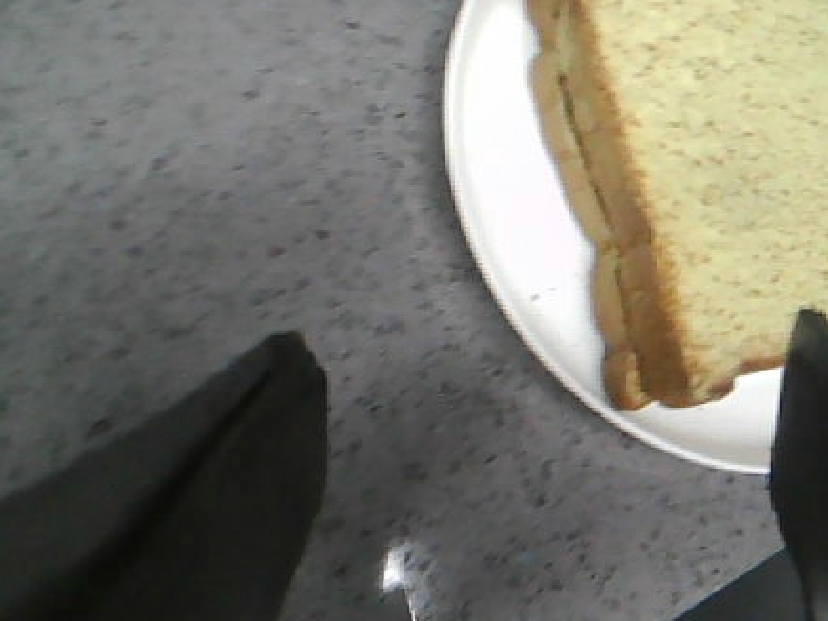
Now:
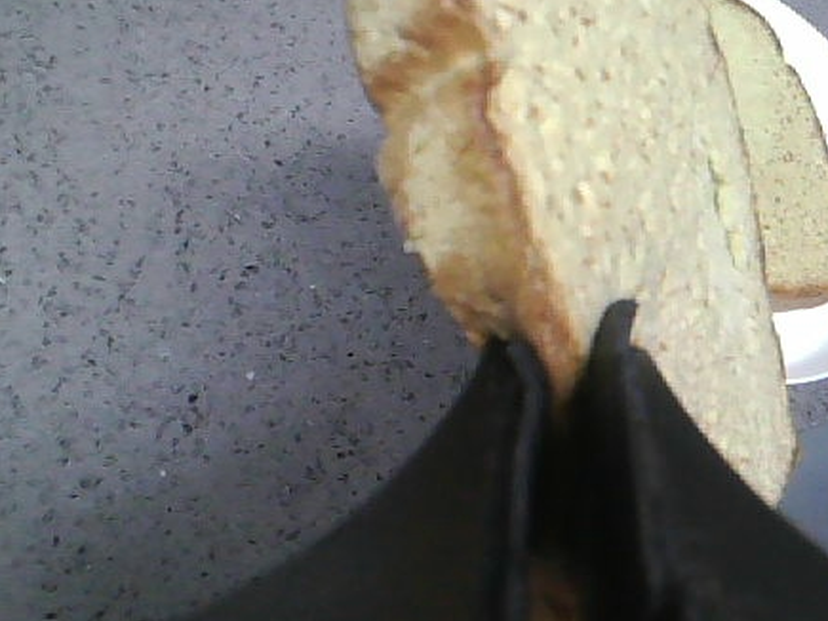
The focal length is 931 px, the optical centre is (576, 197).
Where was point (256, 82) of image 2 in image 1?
[110, 126]
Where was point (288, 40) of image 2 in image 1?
[152, 54]
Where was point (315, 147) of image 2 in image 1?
[203, 210]
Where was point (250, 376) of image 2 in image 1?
hidden
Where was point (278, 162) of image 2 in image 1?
[153, 241]
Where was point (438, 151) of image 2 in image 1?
moved
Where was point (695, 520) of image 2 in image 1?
on the gripper
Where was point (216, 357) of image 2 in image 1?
hidden
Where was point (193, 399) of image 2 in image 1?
out of view
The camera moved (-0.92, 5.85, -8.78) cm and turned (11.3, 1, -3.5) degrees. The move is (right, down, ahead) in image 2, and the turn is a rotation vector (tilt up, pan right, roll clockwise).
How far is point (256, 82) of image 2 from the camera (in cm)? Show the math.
In image 1: (110, 126)
Lens distortion: small
Without the rotation = (110, 126) rotated by (-11.3, -1, 3.5) degrees = (88, 281)
Parallax in y = 281 - 82 = 199 px
Pixels from centre = 281 - 197 = 84 px
Depth = (focal length * move down - pixels from centre * move ahead) / parallax = (931 * 5.85 - 84 * (-8.78)) / 199 = (5446.35 - (-737.52)) / 199 = 6183.87 / 199 = 31.1 cm
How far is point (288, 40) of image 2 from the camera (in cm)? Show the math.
In image 1: (152, 54)
Lens distortion: small
Without the rotation = (152, 54) rotated by (-11.3, -1, 3.5) degrees = (142, 212)
Parallax in y = 212 - 40 = 172 px
Pixels from centre = 212 - 197 = 15 px
Depth = (focal length * move down - pixels from centre * move ahead) / parallax = (931 * 5.85 - 15 * (-8.78)) / 172 = (5446.35 - (-131.7)) / 172 = 5578.05 / 172 = 32.4 cm
